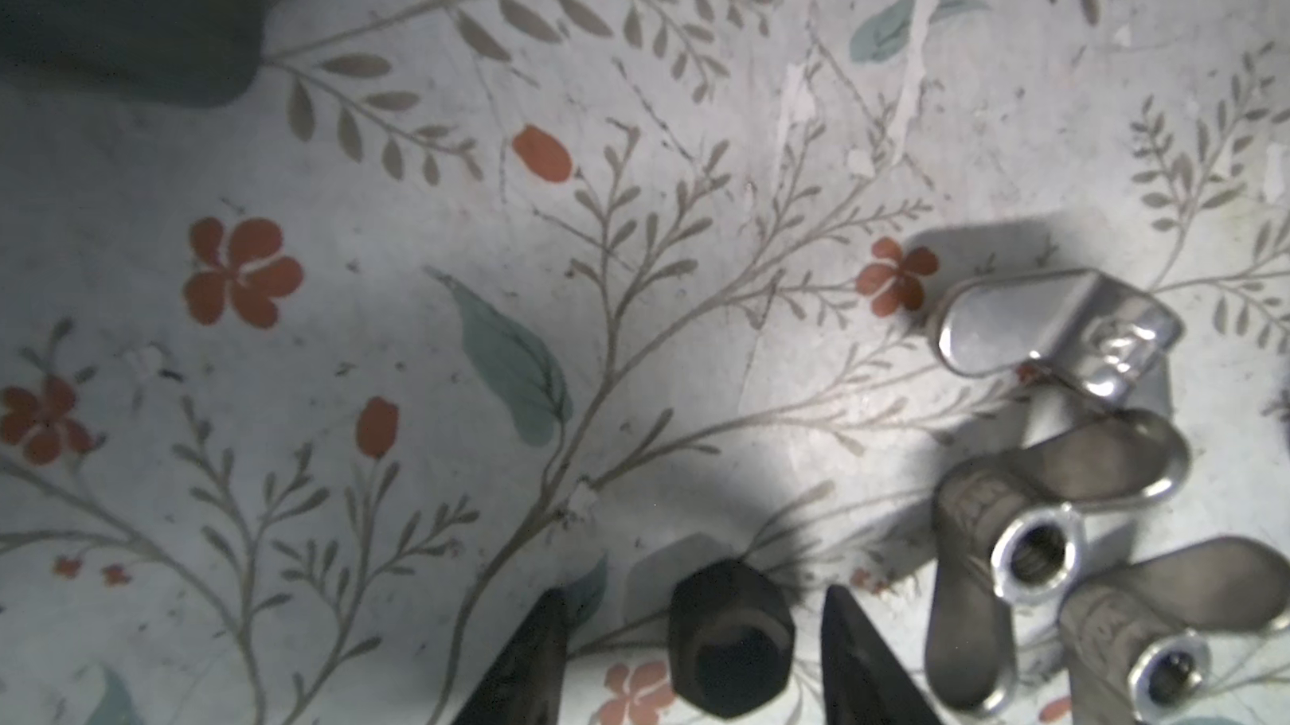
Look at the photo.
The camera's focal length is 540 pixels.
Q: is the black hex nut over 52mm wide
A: no
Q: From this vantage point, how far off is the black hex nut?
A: about 92mm
